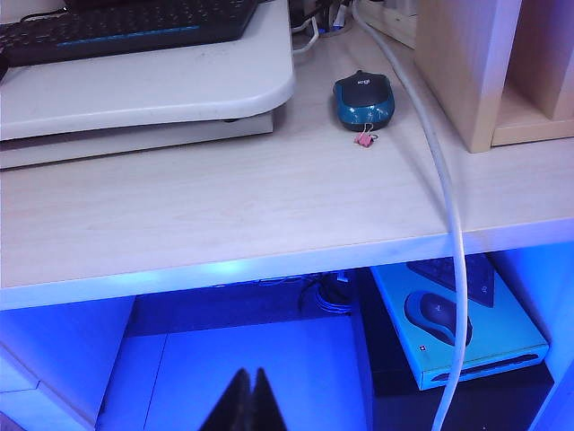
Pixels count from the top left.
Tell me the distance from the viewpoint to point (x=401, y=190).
roughly 32.1 centimetres
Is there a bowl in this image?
no
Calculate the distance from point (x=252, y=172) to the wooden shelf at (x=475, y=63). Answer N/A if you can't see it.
roughly 19.9 centimetres
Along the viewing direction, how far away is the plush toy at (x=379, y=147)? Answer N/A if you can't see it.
N/A
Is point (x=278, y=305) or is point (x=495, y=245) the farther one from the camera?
point (x=278, y=305)
